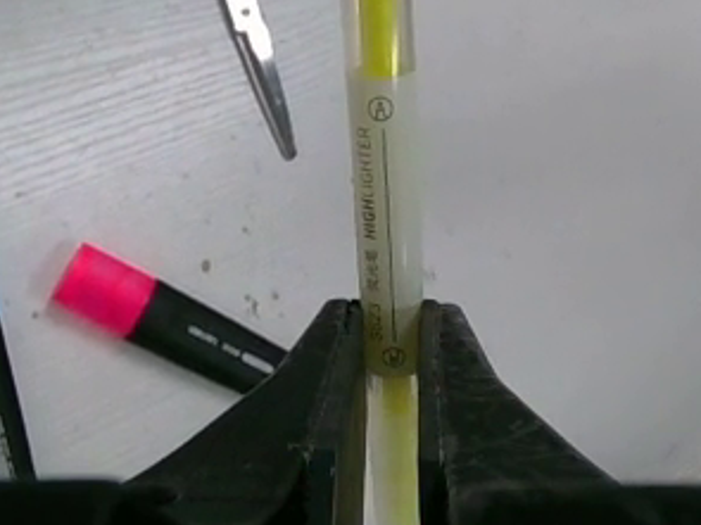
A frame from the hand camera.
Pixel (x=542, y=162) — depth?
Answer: 49.1 centimeters.
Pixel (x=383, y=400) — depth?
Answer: 13.8 centimeters.
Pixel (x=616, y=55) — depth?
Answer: 53.3 centimeters.
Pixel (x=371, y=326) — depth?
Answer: 13.6 centimeters.
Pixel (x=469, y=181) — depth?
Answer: 46.8 centimeters.
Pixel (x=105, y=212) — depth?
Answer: 39.1 centimeters.
